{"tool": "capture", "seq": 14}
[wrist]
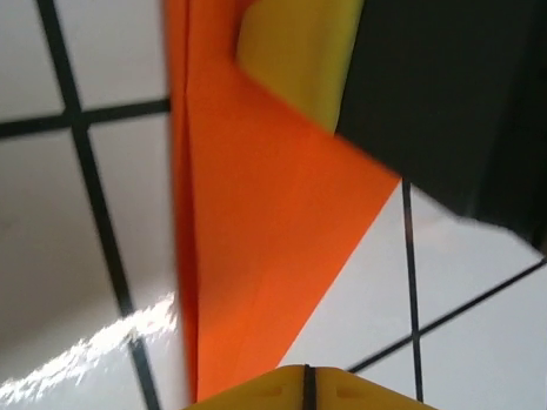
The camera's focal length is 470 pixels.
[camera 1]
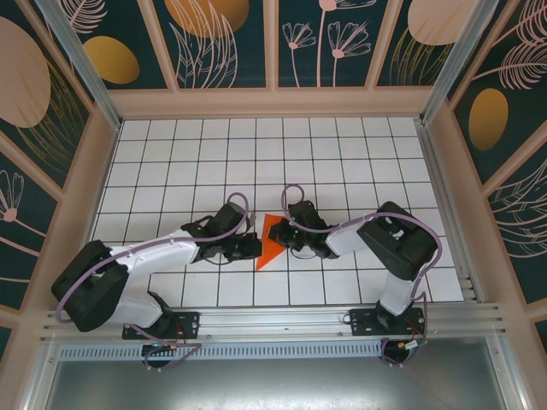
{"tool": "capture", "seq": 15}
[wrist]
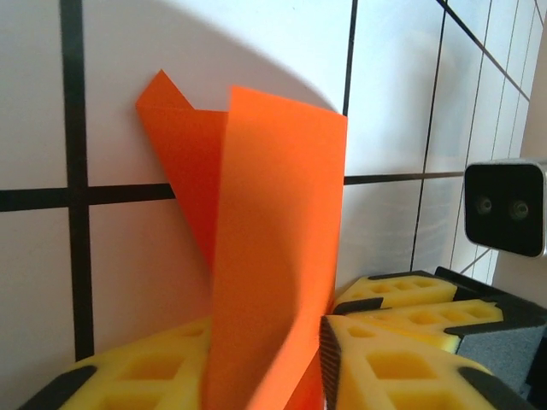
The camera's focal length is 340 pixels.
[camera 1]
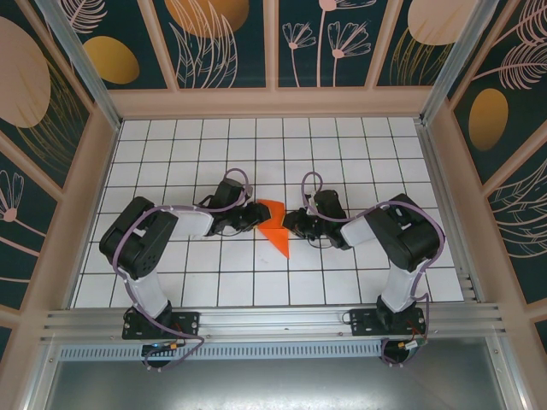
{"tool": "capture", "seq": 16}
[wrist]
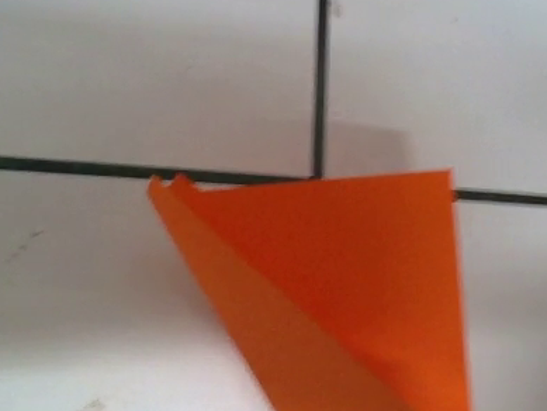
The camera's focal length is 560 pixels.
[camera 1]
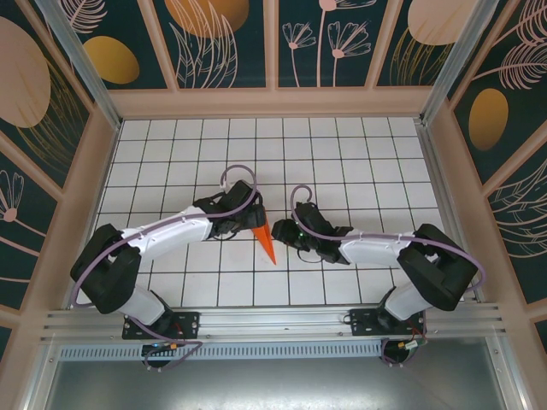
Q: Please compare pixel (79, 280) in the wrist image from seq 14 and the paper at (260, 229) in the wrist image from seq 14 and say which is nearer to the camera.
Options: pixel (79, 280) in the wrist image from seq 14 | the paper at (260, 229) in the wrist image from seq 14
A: pixel (79, 280) in the wrist image from seq 14
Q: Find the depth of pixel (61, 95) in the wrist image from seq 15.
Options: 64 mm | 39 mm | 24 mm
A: 64 mm
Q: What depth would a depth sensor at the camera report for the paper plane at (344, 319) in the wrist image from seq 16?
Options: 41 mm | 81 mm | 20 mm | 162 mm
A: 162 mm
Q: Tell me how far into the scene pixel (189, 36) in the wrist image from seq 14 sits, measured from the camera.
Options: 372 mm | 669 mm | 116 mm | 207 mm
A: 116 mm
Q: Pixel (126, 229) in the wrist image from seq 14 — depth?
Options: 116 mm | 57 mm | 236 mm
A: 116 mm
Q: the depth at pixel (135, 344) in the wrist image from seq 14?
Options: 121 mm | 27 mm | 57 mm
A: 121 mm
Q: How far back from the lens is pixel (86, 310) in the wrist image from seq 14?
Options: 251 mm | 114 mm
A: 114 mm
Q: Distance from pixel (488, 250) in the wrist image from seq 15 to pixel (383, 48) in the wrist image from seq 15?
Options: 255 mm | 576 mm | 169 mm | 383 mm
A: 383 mm
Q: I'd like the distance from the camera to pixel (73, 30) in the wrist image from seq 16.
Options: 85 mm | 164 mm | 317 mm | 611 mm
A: 164 mm
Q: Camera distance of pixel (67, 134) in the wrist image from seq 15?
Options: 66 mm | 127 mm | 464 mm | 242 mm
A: 66 mm
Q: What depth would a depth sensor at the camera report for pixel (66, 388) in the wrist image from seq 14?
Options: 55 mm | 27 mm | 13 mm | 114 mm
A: 114 mm
